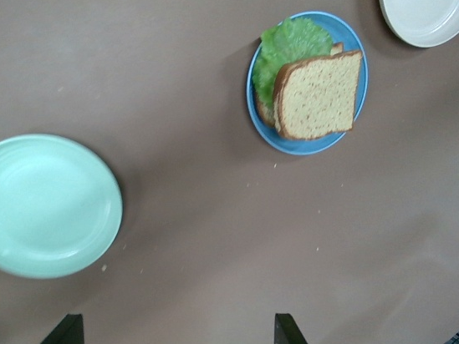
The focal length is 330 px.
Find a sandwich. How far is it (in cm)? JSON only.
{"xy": [317, 94], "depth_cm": 43.3}
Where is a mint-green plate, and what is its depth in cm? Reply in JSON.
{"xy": [38, 203], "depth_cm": 43.6}
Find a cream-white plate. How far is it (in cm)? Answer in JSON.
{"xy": [424, 15], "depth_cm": 49.8}
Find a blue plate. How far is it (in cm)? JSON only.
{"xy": [347, 32], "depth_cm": 46.2}
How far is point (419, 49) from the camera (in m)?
0.52
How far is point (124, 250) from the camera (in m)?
0.50
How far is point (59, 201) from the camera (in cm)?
44.2
